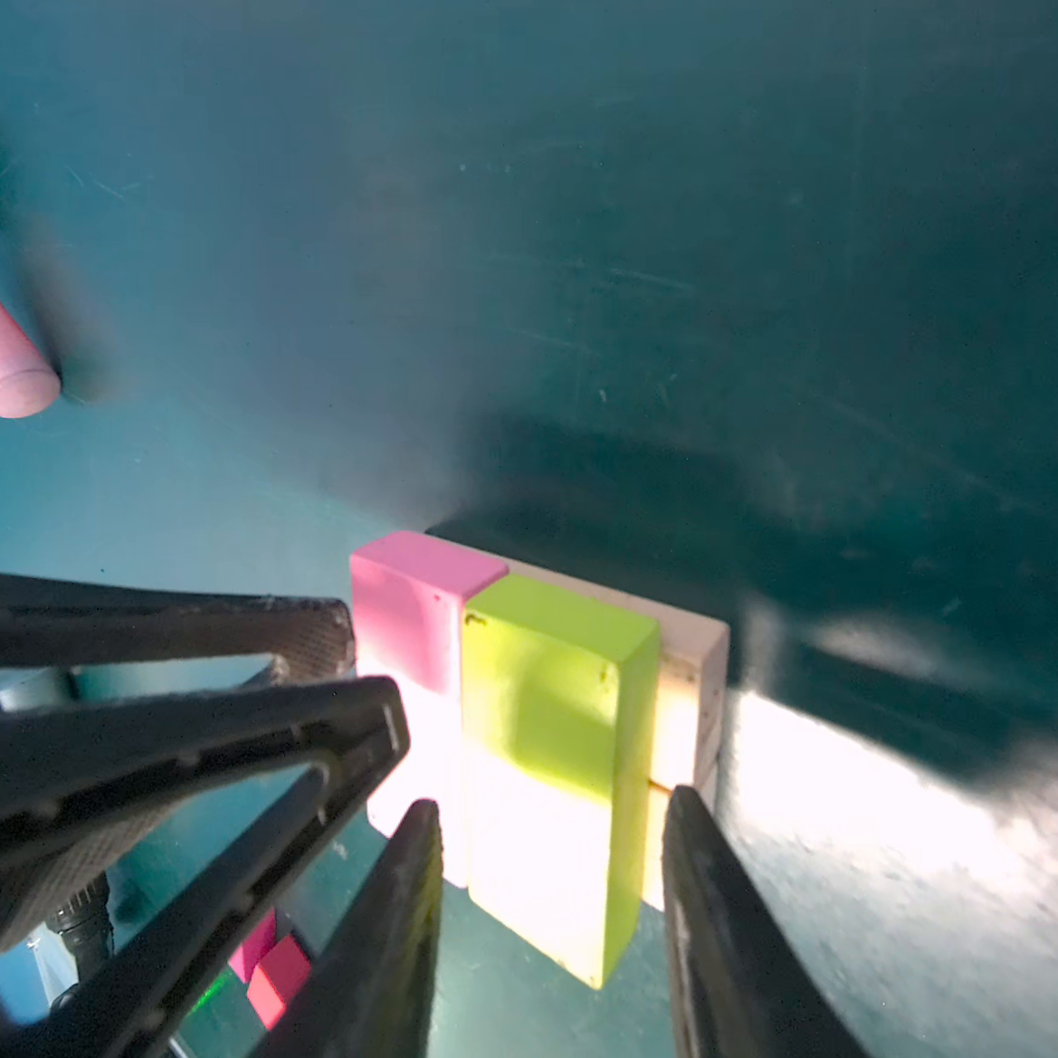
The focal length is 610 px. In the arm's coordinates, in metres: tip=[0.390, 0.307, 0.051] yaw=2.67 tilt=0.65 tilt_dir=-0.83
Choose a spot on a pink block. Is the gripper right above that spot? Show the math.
Pink block: pixel (419, 577)
Spot straight below the gripper: (551, 802)
Error right in the image ≈ -0.030 m
Error up in the image ≈ 0.030 m
Image right, in the arm's axes = (cos(yaw), sin(yaw)) = (cos(2.67), sin(2.67)) = (-0.891, 0.454)
Image up, in the arm's axes = (-sin(yaw), cos(yaw)) = (-0.454, -0.891)
Move = error right × image right + error up × image up = -0.030 × (-0.891, 0.454) + 0.030 × (-0.454, -0.891) = (0.013, -0.040) m
Goal = tip + move = (0.390, 0.307) + (0.013, -0.040) = (0.403, 0.267) m
Length of the move = √(0.013² + (-0.040)²) = 0.042 m
Lined up (within 0.02 m)? 0.042 ≥ 0.02, so no
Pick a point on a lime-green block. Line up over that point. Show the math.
Lime-green block: pixel (558, 661)
Spot straight below the gripper: (551, 802)
Error right in the image ≈ 0.001 m
Error up in the image ≈ 0.025 m
Image right, in the arm's axes = (cos(yaw), sin(yaw)) = (cos(2.67), sin(2.67)) = (-0.891, 0.454)
Image up, in the arm's axes = (-sin(yaw), cos(yaw)) = (-0.454, -0.891)
Move = error right × image right + error up × image up = 0.001 × (-0.891, 0.454) + 0.025 × (-0.454, -0.891) = (-0.012, -0.022) m
Goal = tip + move = (0.390, 0.307) + (-0.012, -0.022) = (0.378, 0.285) m
Length of the move = √((-0.012)² + (-0.022)²) = 0.025 m
Lined up before the move (within 0.02 m)? 0.025 ≥ 0.02, so no
